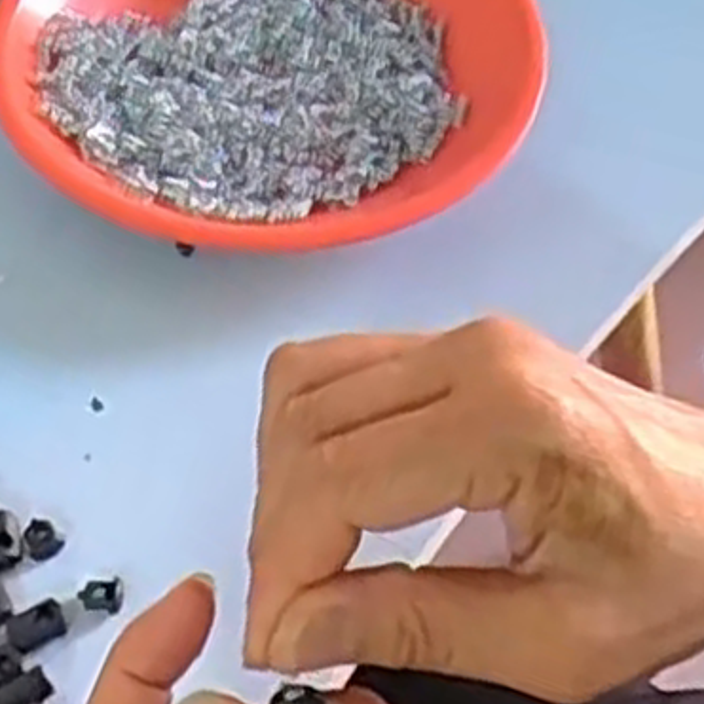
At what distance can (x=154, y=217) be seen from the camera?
0.423 meters

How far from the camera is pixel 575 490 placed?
27.2 centimetres

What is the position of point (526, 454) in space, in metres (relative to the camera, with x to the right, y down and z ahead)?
(0.034, 0.020, 0.267)

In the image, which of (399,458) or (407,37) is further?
(407,37)

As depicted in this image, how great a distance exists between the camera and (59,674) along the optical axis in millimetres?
353

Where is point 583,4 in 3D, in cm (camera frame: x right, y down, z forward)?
(12.5, -18.7, 70.9)

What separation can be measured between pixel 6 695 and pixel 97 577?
0.040 meters

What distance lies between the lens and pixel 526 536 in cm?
28.7

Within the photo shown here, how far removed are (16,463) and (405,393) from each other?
154 millimetres

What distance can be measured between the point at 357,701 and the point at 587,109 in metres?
0.528

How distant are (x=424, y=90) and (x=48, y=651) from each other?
0.235 m

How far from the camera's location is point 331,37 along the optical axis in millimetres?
492

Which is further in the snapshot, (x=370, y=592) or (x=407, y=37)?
(x=407, y=37)

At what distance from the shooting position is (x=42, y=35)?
0.470 m

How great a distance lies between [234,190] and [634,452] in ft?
0.679

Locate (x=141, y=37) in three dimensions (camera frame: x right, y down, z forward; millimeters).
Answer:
(-78, -117, 481)

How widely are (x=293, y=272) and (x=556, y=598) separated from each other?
169mm

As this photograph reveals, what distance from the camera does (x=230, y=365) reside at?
0.408 metres

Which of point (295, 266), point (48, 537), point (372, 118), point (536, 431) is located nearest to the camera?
point (536, 431)

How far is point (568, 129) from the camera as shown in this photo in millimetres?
769

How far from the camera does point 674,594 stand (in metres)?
0.283

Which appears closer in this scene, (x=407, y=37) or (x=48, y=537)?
(x=48, y=537)

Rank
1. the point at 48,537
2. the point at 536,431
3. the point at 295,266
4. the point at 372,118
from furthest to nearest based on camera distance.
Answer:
the point at 372,118 → the point at 295,266 → the point at 48,537 → the point at 536,431
